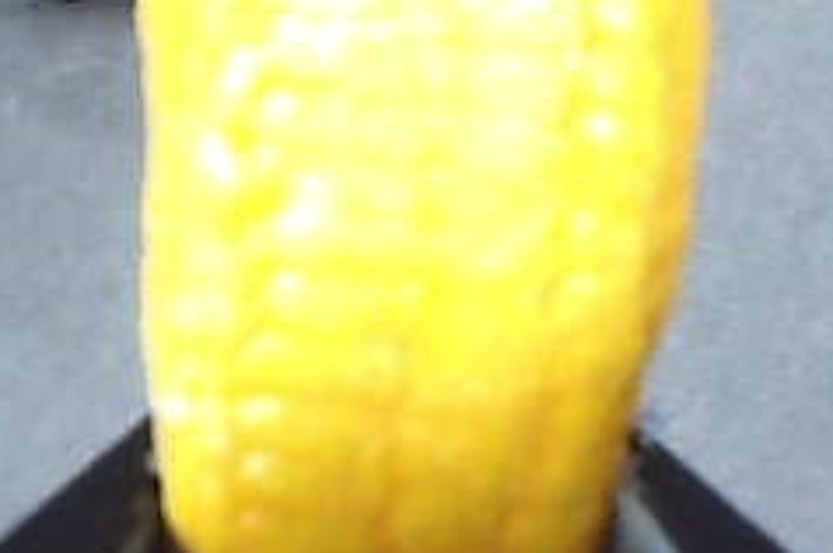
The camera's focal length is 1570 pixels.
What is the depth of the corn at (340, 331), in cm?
10.4
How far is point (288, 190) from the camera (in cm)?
9.9
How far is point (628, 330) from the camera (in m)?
0.104
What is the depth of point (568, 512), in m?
0.107
